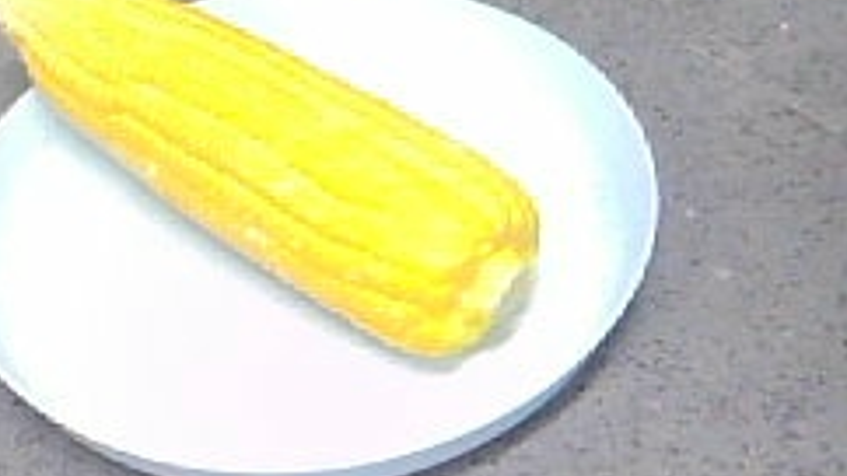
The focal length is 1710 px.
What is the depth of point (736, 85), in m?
0.489
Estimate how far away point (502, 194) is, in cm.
40.5
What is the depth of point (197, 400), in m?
0.421
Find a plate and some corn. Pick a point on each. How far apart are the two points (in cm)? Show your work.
Plate: pixel (159, 344), depth ≈ 43.6 cm
Corn: pixel (383, 218), depth ≈ 40.1 cm
Difference in the image plane ≈ 6.2 cm
Depth difference = 43.6 - 40.1 = 3.5 cm
Distance = √(difference in the image plane² + depth difference²) = √(6.2² + 3.5²) = 7.1 cm
